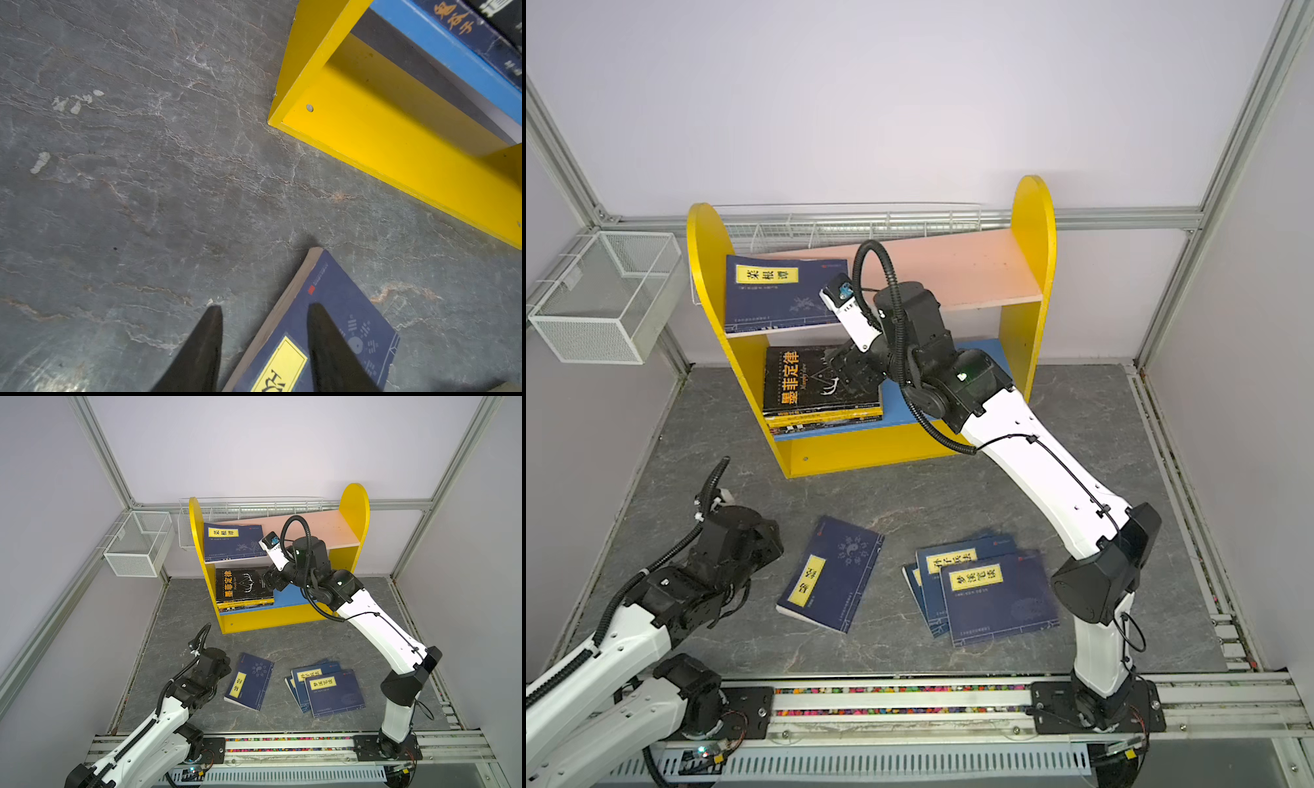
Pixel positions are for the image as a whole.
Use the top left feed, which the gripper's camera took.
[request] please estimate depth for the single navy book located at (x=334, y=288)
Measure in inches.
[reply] The camera is 8.2 inches from the single navy book located at (x=334, y=288).
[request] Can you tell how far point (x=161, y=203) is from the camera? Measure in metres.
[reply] Roughly 0.187 metres from the viewpoint.
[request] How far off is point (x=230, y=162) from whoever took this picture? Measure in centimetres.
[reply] It's roughly 21.9 centimetres from the lens.
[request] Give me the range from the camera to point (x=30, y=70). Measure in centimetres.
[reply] The camera is 17.5 centimetres from point (x=30, y=70).
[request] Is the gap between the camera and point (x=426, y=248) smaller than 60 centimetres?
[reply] yes
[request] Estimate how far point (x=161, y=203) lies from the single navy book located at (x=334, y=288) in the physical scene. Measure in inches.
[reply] Just about 6.8 inches.
